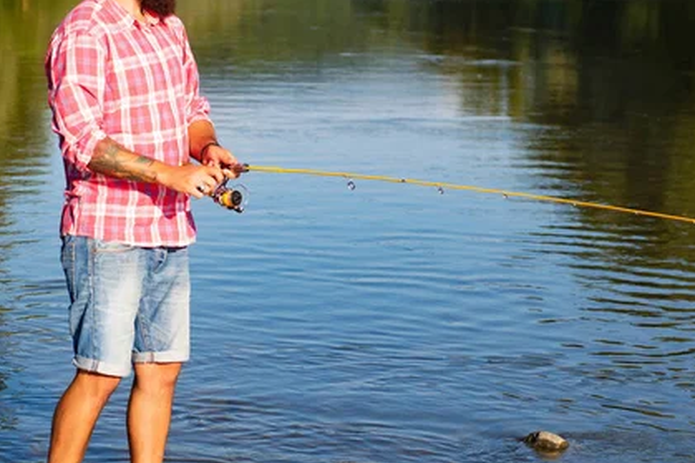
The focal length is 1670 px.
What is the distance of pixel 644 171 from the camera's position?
42.3 ft

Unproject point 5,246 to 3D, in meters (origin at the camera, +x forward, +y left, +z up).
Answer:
(9.49, 1.93, -0.08)

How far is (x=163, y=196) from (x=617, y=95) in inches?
553

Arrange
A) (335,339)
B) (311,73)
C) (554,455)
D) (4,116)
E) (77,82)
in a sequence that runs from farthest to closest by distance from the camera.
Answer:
(311,73) → (4,116) → (335,339) → (554,455) → (77,82)

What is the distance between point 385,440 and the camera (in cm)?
623

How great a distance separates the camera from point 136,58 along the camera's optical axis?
504cm

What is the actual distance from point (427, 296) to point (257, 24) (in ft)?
65.5

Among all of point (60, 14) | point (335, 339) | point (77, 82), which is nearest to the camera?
point (77, 82)

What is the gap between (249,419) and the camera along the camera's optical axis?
6423 millimetres

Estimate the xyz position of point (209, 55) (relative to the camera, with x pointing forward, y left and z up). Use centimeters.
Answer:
(2177, 179, 229)

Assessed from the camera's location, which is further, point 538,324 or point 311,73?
point 311,73

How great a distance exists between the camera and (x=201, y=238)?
32.5 ft

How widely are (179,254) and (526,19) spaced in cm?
2774

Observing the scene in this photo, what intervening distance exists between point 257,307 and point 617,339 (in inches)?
69.3

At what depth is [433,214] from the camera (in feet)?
35.6

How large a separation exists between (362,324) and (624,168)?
5.61 meters

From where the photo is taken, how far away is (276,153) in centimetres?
1328

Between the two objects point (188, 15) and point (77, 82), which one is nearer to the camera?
point (77, 82)

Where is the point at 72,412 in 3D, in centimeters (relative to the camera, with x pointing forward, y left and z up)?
(520, 85, -56)

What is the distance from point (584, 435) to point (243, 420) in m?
1.30

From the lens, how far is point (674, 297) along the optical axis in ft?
28.5

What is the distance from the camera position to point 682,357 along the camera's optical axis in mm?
7524
